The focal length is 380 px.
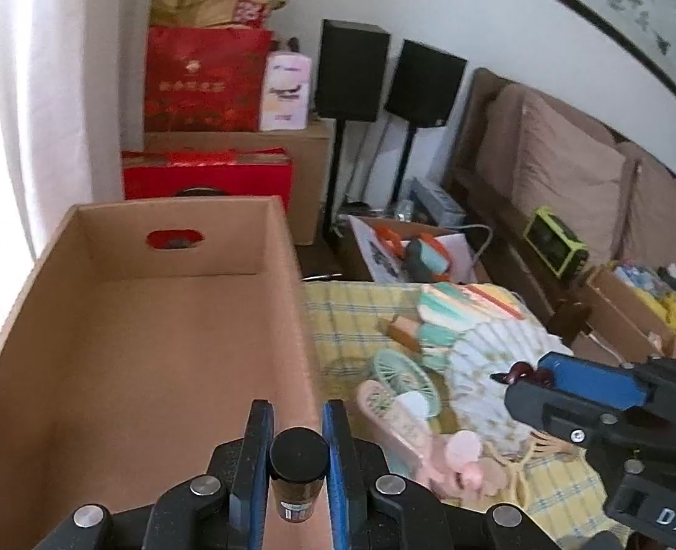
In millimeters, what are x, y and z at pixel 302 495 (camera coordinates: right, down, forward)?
(-8, 60, 91)

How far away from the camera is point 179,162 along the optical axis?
58.8 cm

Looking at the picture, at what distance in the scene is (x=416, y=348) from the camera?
1.390 ft

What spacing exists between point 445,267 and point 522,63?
0.831 metres

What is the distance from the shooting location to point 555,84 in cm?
111.1

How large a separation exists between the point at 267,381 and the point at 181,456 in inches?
4.36

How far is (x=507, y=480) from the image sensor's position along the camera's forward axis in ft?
0.958

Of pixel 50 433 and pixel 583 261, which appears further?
pixel 583 261

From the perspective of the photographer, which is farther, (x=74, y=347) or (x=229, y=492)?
(x=74, y=347)

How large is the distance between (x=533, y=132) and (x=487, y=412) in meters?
0.923

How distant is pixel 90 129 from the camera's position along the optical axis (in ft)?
1.062

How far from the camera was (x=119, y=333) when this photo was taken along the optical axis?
35.5cm

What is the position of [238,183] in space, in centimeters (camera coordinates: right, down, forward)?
(-16.8, -16.1, 63.6)

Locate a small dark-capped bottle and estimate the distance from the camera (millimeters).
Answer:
[297,477], 85 millimeters

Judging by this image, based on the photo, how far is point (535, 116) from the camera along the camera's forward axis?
944 millimetres

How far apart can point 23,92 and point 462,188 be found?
1116mm

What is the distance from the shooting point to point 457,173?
1.169m

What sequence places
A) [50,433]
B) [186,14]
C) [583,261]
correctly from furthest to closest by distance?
[583,261], [186,14], [50,433]

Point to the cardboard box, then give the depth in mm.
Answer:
(125,361), 331 mm
